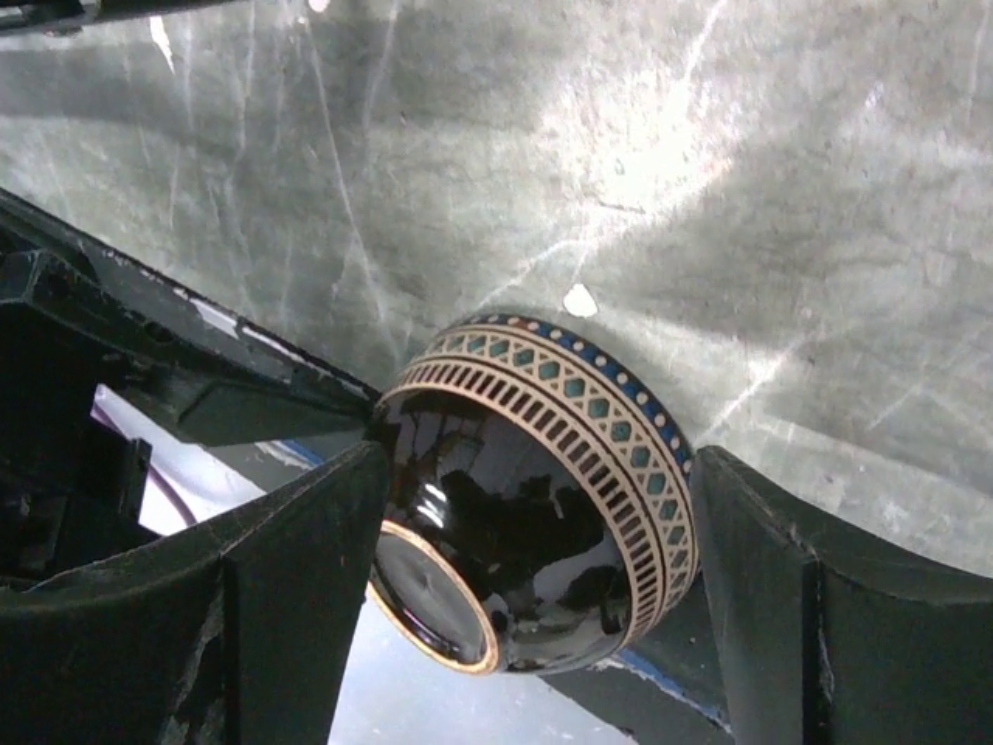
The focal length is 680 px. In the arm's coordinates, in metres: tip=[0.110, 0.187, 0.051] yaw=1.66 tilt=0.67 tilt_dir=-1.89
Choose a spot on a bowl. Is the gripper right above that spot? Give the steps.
Bowl: pixel (536, 554)
Spot straight below the gripper: (596, 401)
Gap right in the picture ≈ 0.002 m
Gap up in the picture ≈ -0.028 m
Picture right, in the arm's axes = (cos(yaw), sin(yaw)) = (cos(1.66), sin(1.66)) = (-0.089, 0.996)
Picture up, in the arm's axes = (-sin(yaw), cos(yaw)) = (-0.996, -0.089)
Move = gap right · picture right + gap up · picture up = 0.002 · (-0.089, 0.996) + (-0.028) · (-0.996, -0.089) = (0.028, 0.004) m
Target = tip + move = (0.110, 0.187) + (0.028, 0.004) = (0.138, 0.191) m
Length of the move = √(0.028² + 0.004²) = 0.028 m
Lined up (within 0.02 m)? 0.028 ≥ 0.02, so no
